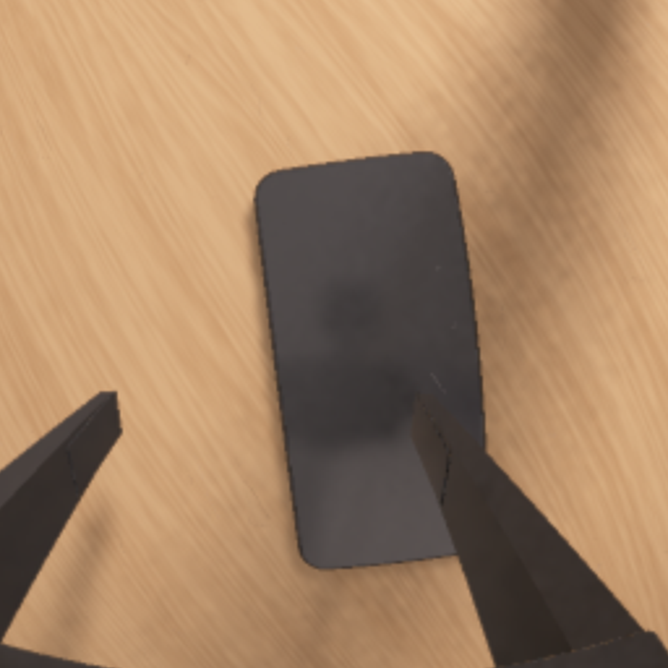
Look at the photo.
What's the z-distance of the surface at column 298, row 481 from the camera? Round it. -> 18 centimetres
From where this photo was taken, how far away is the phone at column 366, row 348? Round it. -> 18 centimetres
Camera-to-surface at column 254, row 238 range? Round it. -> 18 centimetres
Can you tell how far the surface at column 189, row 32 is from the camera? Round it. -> 18 centimetres
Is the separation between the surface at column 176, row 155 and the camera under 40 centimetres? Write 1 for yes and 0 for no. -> 1
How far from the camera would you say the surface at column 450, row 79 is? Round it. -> 18 centimetres
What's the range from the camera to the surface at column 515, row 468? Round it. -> 18 centimetres
